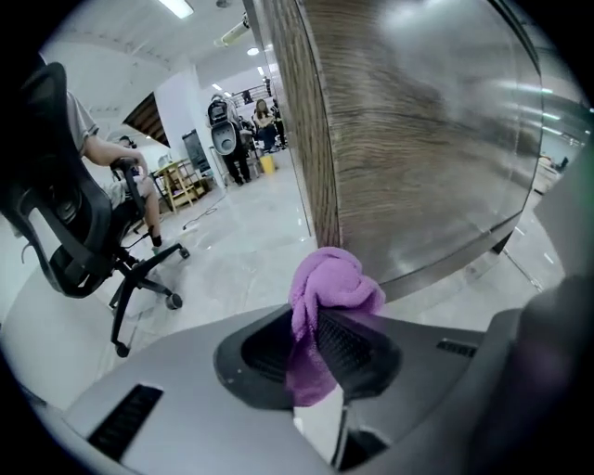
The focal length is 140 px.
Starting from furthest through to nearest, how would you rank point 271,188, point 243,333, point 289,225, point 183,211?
point 183,211 > point 271,188 > point 289,225 > point 243,333

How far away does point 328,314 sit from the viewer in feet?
0.268

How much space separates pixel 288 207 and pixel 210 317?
0.767 metres

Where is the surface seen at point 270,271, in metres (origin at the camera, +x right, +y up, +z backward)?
(-0.114, -0.127, -0.522)

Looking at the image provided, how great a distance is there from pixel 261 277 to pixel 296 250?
0.179m

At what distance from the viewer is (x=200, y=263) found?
0.655 metres

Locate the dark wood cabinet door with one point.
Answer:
(419, 139)

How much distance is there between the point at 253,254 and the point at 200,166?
3001 mm

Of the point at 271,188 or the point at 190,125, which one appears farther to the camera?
the point at 190,125

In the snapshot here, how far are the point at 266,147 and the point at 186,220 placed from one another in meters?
1.967

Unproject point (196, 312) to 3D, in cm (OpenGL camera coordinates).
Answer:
(-39.5, -28.1, -42.5)

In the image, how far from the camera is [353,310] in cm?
8.8

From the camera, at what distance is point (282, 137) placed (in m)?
2.364

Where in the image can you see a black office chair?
(70, 218)

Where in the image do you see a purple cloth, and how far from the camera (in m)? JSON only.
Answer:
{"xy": [331, 282], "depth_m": 0.095}

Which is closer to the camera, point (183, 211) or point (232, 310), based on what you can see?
point (232, 310)

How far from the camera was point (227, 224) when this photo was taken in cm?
93.5

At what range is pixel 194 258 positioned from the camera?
69.8 centimetres

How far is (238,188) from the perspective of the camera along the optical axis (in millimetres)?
1793

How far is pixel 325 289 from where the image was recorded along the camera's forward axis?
0.300 feet
